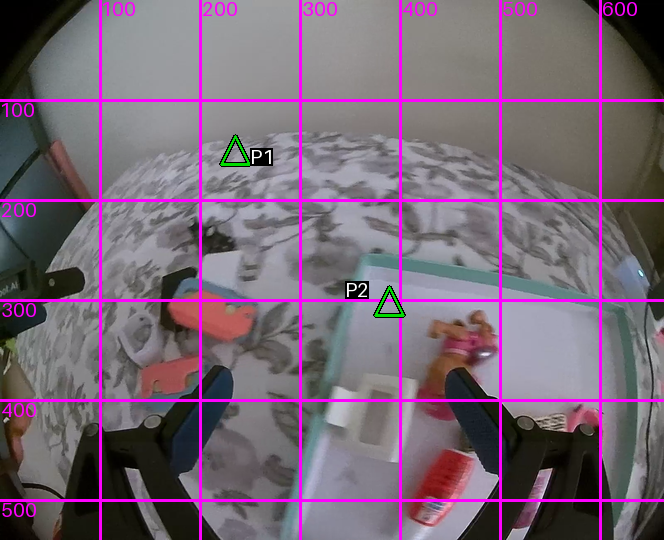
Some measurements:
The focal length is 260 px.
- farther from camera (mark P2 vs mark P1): Mark P1.
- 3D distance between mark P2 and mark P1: 42cm.
